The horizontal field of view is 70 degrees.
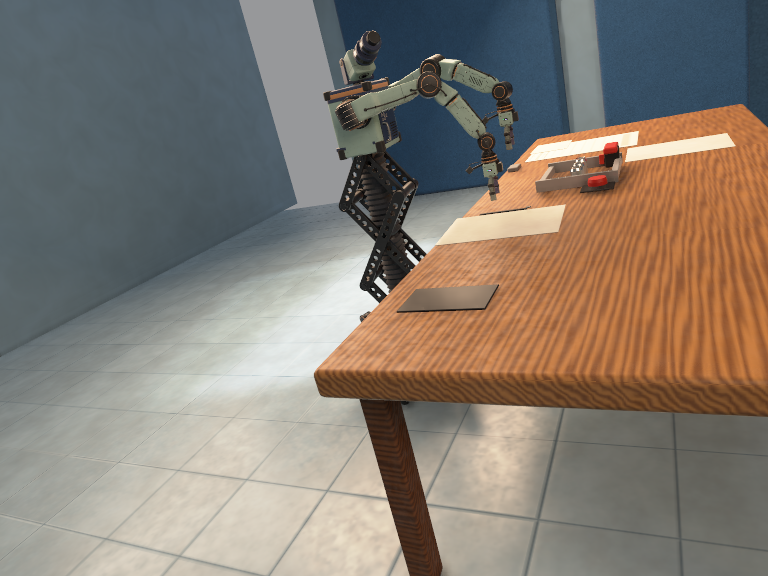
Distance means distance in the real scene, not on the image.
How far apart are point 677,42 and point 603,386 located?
17.984 feet

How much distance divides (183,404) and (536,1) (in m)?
5.119

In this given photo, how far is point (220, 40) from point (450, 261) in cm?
676.6

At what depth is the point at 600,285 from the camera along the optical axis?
1422 millimetres

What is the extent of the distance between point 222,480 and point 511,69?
5.240m

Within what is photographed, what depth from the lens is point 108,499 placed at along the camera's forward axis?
240.6cm

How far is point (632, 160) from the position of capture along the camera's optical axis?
2638mm

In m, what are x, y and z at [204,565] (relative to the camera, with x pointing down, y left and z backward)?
(0.959, 0.621, -1.910)

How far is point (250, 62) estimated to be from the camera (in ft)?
25.777

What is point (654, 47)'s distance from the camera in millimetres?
5368

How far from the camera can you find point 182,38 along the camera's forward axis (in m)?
6.746

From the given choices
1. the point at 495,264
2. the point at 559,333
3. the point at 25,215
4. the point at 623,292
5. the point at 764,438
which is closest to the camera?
the point at 559,333

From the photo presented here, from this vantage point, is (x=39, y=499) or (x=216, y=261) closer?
(x=39, y=499)

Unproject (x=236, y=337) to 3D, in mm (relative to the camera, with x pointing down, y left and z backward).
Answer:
(347, 1033, -3868)

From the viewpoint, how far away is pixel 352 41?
654.4 centimetres

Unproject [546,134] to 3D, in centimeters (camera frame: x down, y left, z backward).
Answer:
(-169.2, -179.1, -608.8)

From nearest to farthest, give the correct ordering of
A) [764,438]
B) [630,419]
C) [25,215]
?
[764,438], [630,419], [25,215]

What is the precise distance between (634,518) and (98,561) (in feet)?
6.191

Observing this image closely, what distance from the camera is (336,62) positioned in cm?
682.2

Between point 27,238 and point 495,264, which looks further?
point 27,238

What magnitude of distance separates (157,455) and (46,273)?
3334mm

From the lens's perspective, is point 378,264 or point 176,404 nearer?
point 378,264

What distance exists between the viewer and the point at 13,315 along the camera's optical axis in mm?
4840
